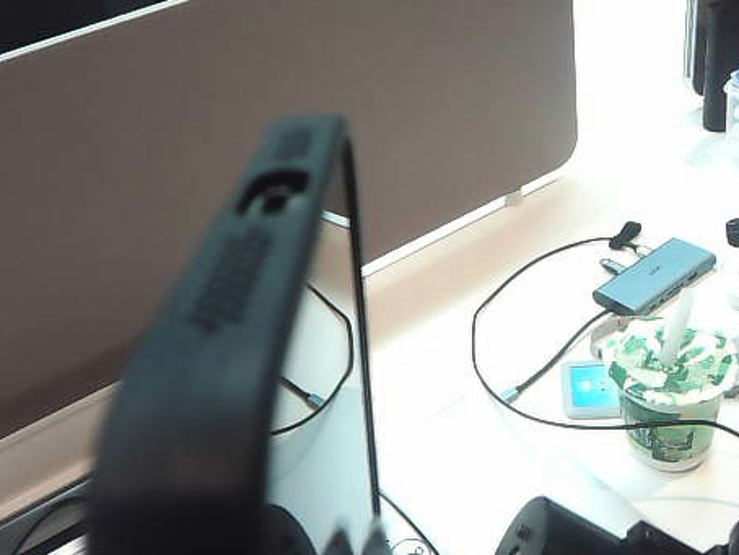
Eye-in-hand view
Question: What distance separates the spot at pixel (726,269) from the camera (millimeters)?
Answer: Roughly 710 millimeters.

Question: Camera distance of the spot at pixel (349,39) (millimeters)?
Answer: Around 704 millimeters.

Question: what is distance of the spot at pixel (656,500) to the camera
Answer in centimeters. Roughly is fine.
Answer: The depth is 55 centimeters.

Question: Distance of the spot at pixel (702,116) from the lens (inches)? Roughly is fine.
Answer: Looks like 39 inches.

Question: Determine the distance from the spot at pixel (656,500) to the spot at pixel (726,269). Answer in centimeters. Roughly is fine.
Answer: Around 27 centimeters.

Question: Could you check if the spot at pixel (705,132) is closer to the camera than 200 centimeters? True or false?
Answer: True.

